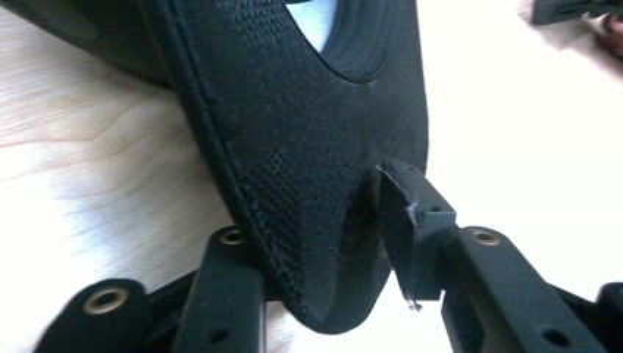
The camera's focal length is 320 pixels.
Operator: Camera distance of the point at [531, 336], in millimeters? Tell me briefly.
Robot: Relative to the camera, the point at [531, 336] sits at a depth of 47 mm.
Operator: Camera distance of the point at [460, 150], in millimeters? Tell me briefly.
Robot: Relative to the camera, the point at [460, 150] sits at a depth of 196 mm.
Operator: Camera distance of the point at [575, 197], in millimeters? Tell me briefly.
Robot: Relative to the camera, the point at [575, 197] sits at a depth of 211 mm.
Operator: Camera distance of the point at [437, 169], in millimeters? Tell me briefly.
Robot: Relative to the camera, the point at [437, 169] sits at a depth of 182 mm.
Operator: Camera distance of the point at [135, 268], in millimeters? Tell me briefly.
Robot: Relative to the camera, the point at [135, 268] sits at a depth of 112 mm.
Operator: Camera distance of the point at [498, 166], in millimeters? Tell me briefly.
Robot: Relative to the camera, the point at [498, 166] sits at a depth of 200 mm.
